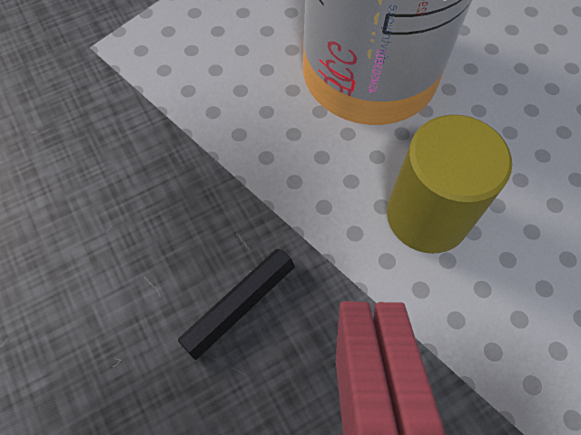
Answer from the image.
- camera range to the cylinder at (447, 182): 15.4 centimetres
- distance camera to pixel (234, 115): 21.4 centimetres
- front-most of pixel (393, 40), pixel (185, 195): pixel (393, 40)
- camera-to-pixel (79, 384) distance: 17.1 centimetres
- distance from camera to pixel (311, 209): 19.7 centimetres
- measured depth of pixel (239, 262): 18.9 centimetres
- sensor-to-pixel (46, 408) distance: 16.8 centimetres
